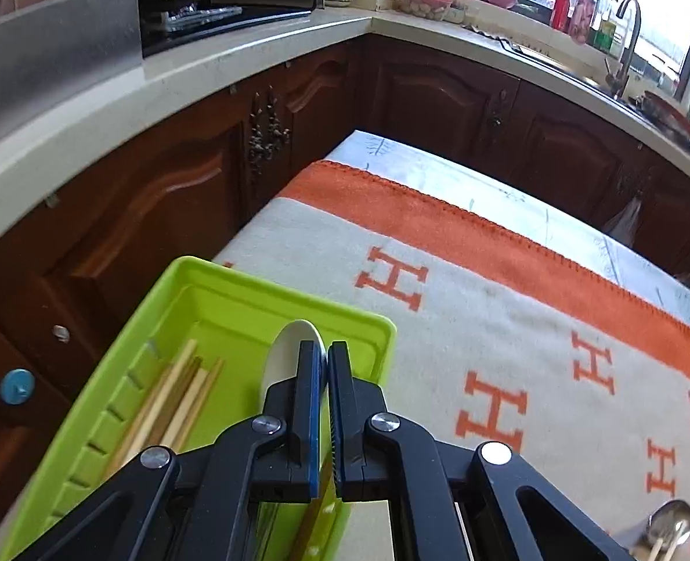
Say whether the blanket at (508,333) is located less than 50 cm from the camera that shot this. Yes.
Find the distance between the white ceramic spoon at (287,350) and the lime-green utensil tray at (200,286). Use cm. 7 cm.
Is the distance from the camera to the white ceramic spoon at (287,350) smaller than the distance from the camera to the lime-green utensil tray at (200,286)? Yes.
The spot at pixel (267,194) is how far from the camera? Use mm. 549 mm.
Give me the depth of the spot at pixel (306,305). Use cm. 17 cm.
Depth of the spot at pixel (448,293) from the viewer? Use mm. 246 mm.
